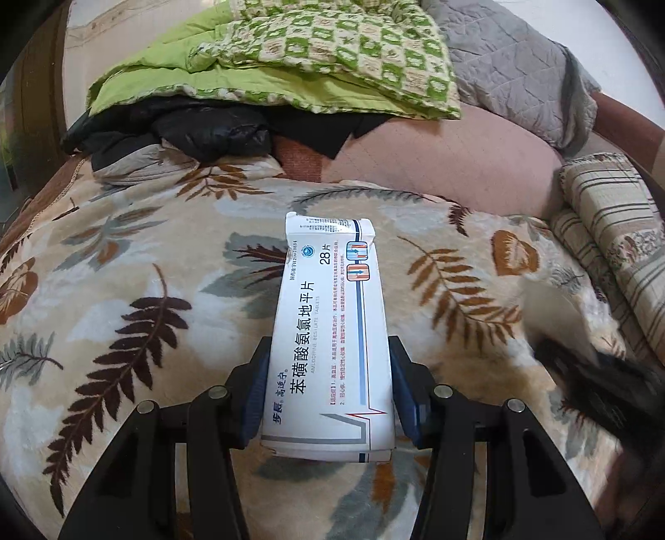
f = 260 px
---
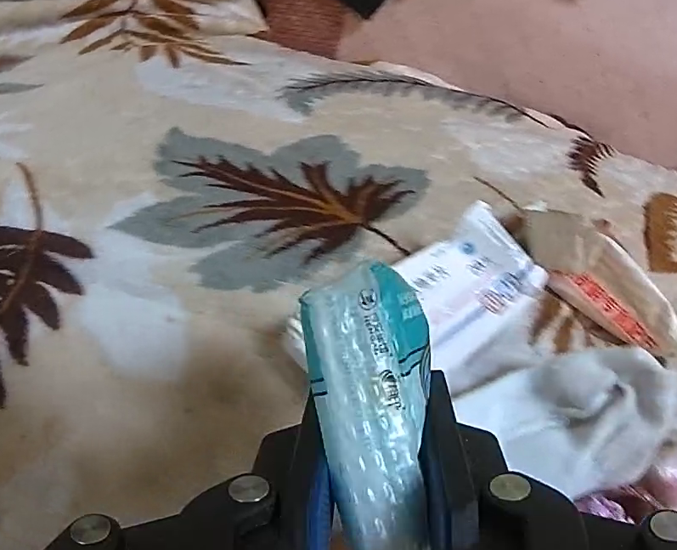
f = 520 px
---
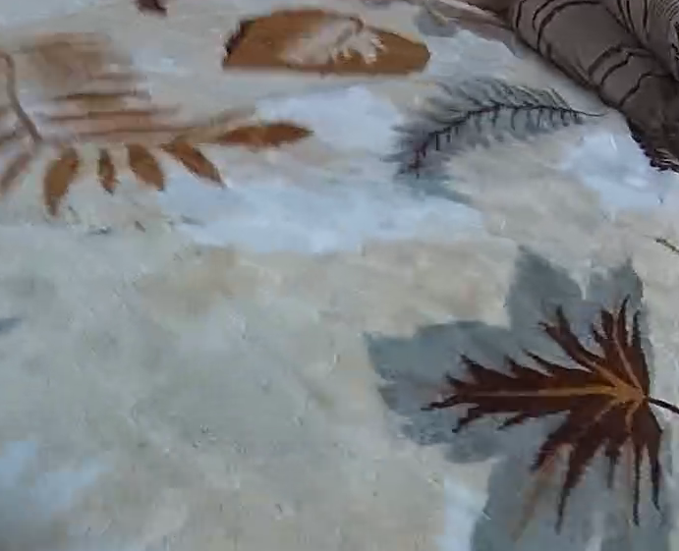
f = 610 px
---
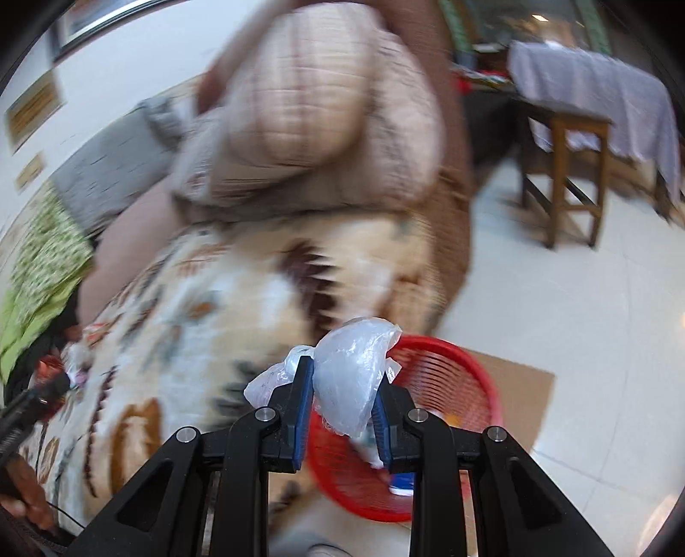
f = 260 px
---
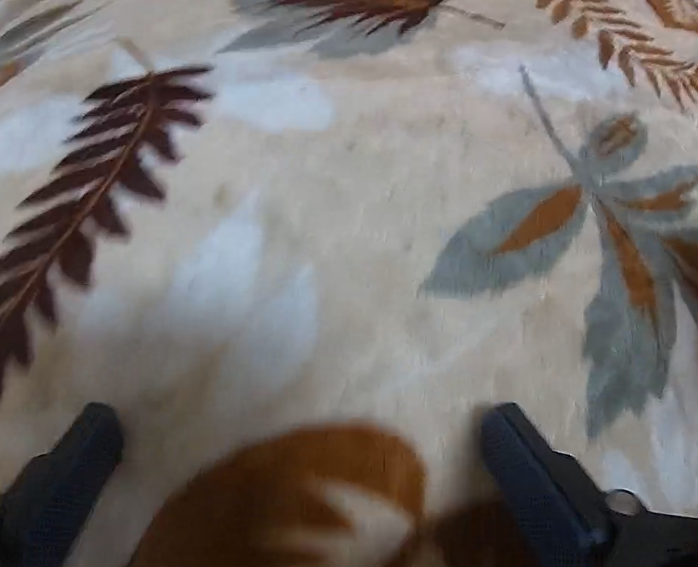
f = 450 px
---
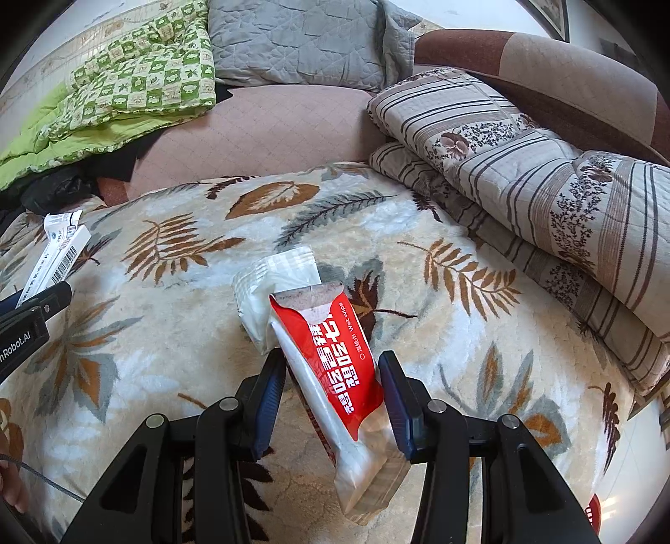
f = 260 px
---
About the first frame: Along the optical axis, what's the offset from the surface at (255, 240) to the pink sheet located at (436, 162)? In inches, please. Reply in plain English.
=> by 5.5 in
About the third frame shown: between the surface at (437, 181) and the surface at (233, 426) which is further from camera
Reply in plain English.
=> The surface at (437, 181), it's more distant.
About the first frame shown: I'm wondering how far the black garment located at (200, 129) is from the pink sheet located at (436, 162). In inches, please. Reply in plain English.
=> The distance is about 15.4 in.
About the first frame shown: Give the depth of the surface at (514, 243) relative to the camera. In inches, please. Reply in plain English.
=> 13.9 in.
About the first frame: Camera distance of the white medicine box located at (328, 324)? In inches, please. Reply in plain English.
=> Estimated at 4.3 in.
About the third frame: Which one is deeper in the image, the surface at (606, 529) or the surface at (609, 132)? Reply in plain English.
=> The surface at (609, 132), by depth.
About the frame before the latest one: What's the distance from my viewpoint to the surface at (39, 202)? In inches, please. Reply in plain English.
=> About 5.3 in.
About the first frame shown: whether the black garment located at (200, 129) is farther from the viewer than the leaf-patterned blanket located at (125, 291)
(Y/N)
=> Y
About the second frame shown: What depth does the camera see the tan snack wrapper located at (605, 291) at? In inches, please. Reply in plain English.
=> Somewhere near 9.9 in.
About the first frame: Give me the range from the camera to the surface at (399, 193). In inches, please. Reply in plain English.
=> Roughly 15.3 in.
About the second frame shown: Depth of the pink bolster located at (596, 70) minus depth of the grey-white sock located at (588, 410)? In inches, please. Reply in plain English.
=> Close to 10.4 in.
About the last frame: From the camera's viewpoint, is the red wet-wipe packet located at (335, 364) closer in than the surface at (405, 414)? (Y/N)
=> N
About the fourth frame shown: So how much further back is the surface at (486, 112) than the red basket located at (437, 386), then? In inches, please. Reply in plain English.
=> It's 20.6 in farther away.
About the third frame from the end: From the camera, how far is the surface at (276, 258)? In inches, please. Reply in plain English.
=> The camera is 12.7 in from the surface at (276, 258).
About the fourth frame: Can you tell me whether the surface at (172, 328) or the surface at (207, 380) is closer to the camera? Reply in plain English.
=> The surface at (207, 380) sits closer.
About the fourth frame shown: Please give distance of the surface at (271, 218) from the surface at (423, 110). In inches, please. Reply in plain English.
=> Approximately 12.1 in.
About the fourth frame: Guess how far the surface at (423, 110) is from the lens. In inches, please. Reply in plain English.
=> 10.8 in.
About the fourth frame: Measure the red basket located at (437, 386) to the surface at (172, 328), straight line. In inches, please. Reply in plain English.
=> Just about 14.1 in.
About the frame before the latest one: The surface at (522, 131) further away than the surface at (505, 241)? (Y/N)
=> Y
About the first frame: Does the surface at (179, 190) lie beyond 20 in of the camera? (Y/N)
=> N
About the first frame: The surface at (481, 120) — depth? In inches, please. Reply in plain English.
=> Close to 15.3 in.
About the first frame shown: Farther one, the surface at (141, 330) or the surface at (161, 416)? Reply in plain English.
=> The surface at (141, 330), it's more distant.
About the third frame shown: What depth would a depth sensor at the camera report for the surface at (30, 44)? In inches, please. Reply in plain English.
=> I'd say 9.9 in.
